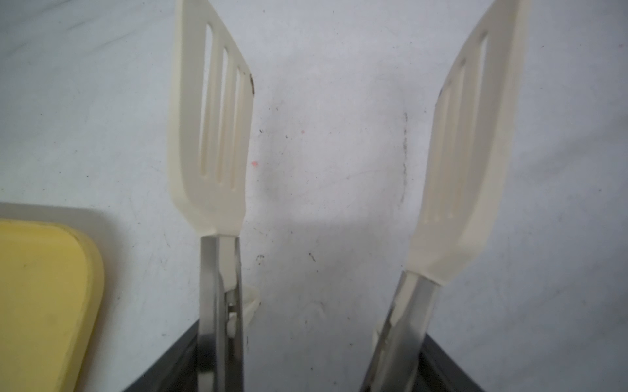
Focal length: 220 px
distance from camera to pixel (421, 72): 15.0 cm.
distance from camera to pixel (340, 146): 13.6 cm.
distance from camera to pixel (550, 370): 9.8 cm.
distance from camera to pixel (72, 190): 13.6 cm.
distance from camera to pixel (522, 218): 11.8 cm.
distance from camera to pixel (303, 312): 11.0 cm.
